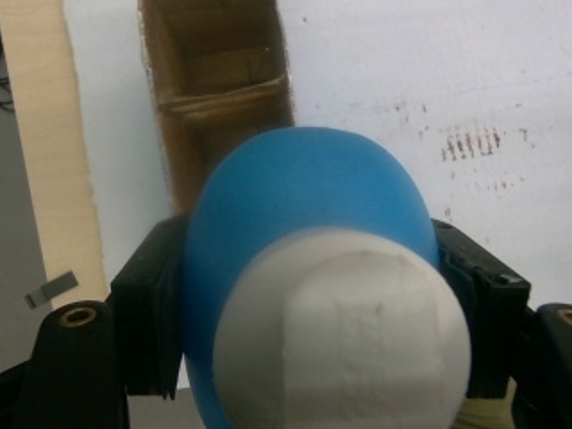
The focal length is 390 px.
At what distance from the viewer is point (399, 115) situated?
466 mm

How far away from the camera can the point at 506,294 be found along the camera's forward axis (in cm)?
7.6

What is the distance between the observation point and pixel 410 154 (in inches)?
18.46

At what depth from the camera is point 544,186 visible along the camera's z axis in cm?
48.0

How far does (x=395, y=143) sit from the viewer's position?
1.533ft

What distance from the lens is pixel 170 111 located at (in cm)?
31.7

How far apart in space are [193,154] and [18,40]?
11.30 inches

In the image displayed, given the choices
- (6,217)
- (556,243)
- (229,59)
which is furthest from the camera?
(6,217)

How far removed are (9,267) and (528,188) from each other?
127.8cm

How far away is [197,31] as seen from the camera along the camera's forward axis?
38.1cm

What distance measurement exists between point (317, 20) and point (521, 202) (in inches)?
12.81

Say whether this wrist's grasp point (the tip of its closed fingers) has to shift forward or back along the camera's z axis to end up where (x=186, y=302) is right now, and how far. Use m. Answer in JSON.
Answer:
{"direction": "back", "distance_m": 0.031}

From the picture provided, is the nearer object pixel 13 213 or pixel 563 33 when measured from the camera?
pixel 563 33

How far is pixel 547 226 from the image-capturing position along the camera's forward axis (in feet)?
1.58

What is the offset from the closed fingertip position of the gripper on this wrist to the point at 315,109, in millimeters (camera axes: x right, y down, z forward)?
(31, -131, 346)

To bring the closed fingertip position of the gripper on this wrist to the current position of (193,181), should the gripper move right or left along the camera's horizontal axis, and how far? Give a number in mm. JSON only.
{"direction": "left", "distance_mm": 91}

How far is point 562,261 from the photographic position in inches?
19.13

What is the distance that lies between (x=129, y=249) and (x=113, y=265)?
0.03 meters

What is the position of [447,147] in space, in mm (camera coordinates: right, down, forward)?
(191, -80, 471)

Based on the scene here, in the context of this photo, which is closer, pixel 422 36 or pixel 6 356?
pixel 422 36

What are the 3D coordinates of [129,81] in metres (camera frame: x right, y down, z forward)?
(-0.186, -0.159, 0.451)

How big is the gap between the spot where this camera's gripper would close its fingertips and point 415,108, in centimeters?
40.6

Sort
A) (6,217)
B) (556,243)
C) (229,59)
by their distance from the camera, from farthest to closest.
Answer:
(6,217), (556,243), (229,59)

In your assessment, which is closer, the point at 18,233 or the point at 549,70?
the point at 549,70

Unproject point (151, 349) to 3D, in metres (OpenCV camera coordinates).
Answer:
(-0.026, 0.026, 0.072)

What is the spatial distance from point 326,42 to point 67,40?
312 millimetres

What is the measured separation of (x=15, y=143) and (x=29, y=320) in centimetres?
52.4
